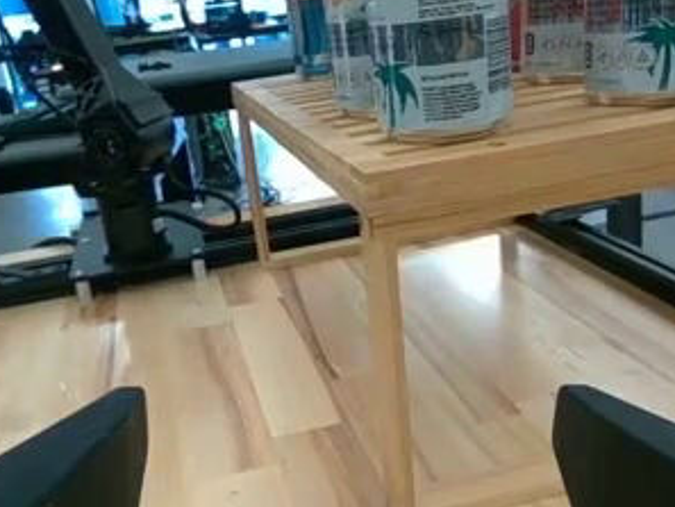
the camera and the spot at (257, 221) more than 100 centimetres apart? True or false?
false
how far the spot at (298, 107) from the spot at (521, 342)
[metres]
0.214
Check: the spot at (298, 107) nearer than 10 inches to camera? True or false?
false
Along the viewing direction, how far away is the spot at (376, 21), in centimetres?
30.3
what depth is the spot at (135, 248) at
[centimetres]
67.6
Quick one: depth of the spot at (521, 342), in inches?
19.5
